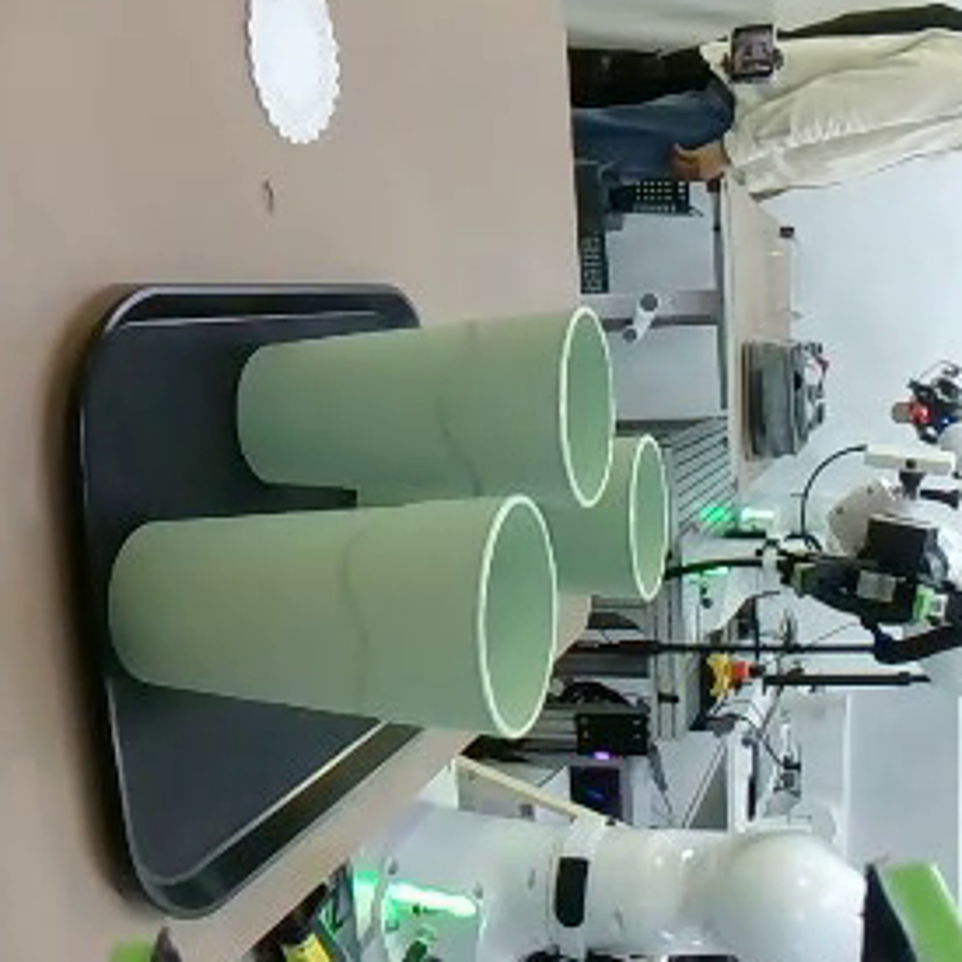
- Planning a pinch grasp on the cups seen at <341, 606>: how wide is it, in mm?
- 70 millimeters
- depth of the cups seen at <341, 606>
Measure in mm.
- 420 millimeters
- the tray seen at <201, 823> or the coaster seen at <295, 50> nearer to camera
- the tray
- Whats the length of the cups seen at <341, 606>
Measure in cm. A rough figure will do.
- 17 centimeters
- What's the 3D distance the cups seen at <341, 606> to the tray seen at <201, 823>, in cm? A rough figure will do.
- 19 centimeters
